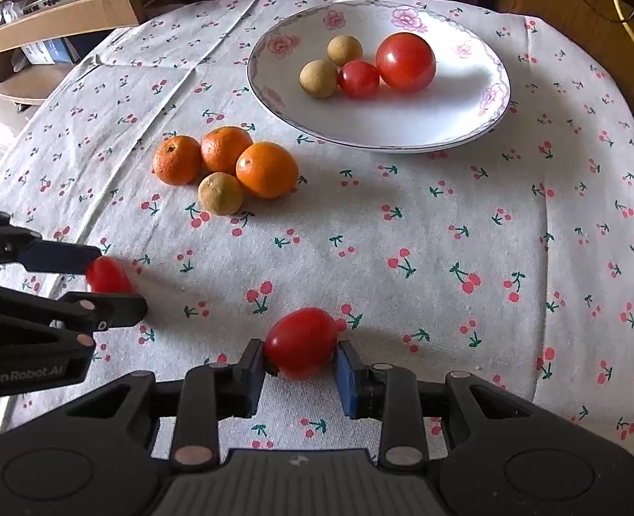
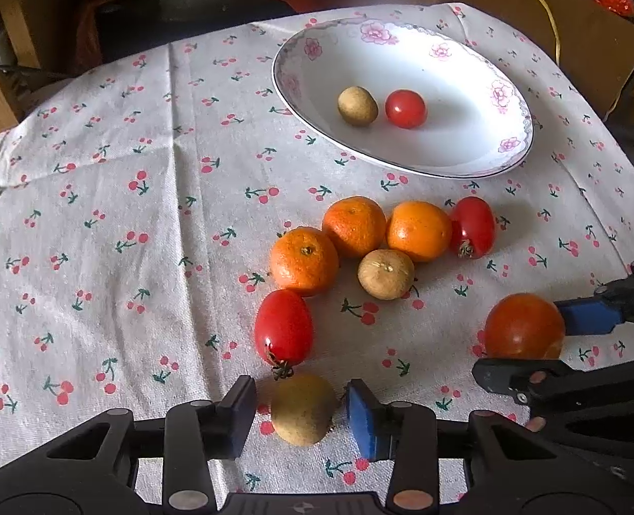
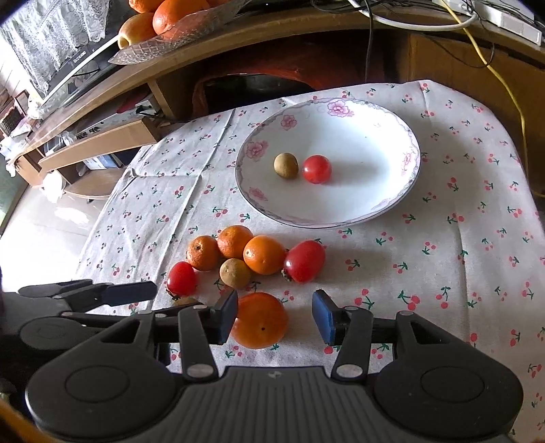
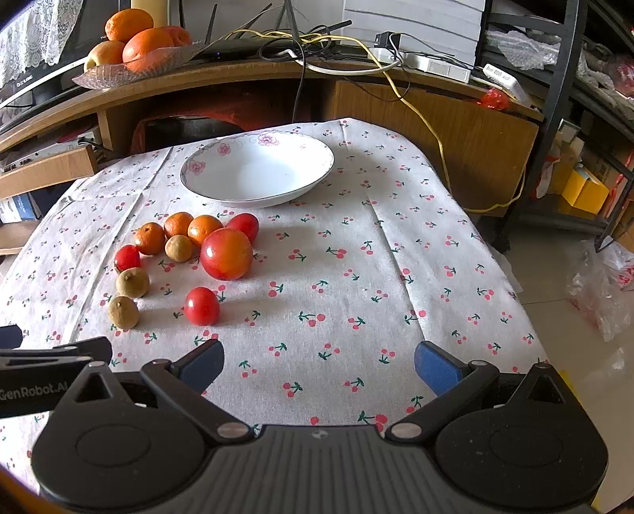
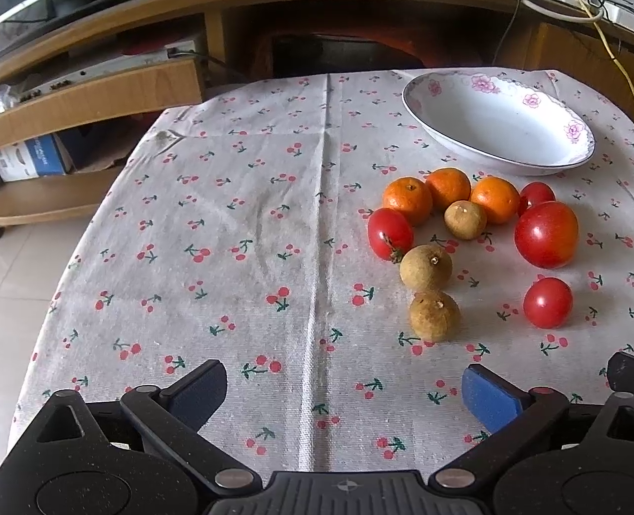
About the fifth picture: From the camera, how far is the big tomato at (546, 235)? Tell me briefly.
0.187 m, roughly.
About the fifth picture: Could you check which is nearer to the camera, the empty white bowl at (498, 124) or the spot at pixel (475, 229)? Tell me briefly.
The spot at pixel (475, 229), by the look of it.
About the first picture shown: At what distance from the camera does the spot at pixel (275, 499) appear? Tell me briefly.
About 0.046 m.
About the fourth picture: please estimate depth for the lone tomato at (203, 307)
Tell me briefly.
Depth: 0.195 m.
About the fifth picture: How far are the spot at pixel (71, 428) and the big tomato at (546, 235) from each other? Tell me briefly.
The distance is about 0.234 m.
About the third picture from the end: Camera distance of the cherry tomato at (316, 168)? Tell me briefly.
It's about 0.226 m away.
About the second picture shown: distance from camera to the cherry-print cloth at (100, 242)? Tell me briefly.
Around 0.189 m.
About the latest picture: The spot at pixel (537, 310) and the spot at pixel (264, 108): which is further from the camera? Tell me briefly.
The spot at pixel (264, 108) sits farther back.
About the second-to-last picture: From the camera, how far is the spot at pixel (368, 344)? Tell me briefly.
Depth: 0.202 m.
